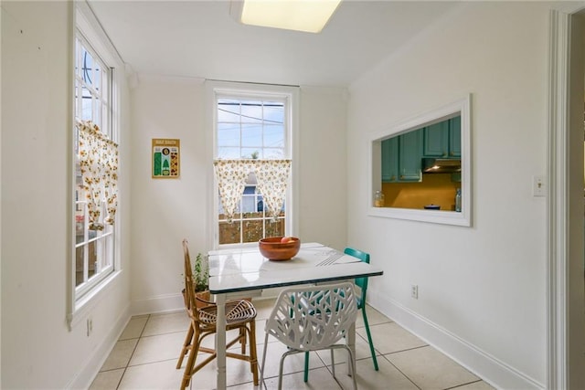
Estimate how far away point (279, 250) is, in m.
1.990
